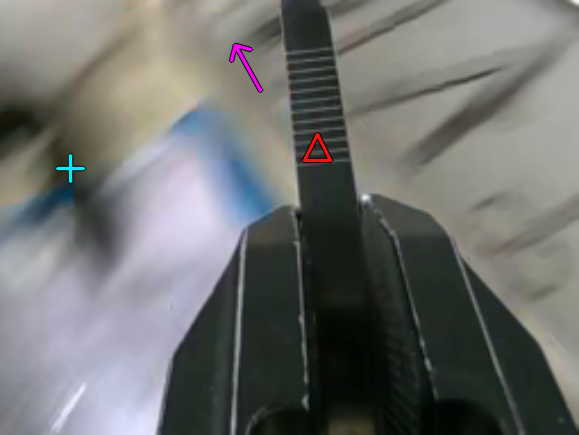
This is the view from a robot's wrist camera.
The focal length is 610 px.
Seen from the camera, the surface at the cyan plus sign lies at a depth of 0.251 m.
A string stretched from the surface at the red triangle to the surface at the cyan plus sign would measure 0.181 m.
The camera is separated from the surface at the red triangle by 0.099 m.
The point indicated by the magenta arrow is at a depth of 0.281 m.
